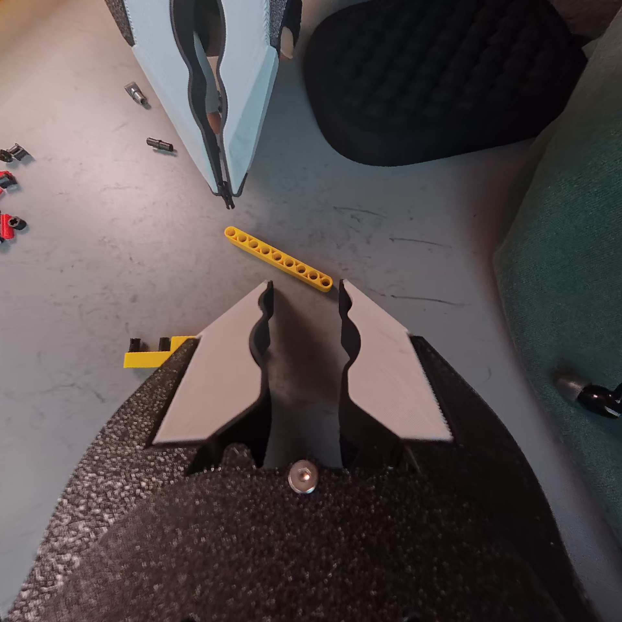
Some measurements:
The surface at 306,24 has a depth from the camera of 20.5 cm.
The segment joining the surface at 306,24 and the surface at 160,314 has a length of 24.8 cm.
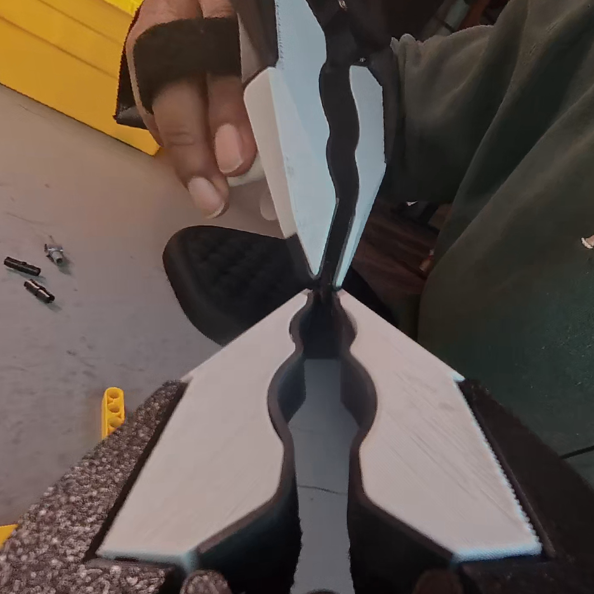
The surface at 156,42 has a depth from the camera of 16.9 cm.
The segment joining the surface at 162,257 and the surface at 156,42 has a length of 17.0 cm.
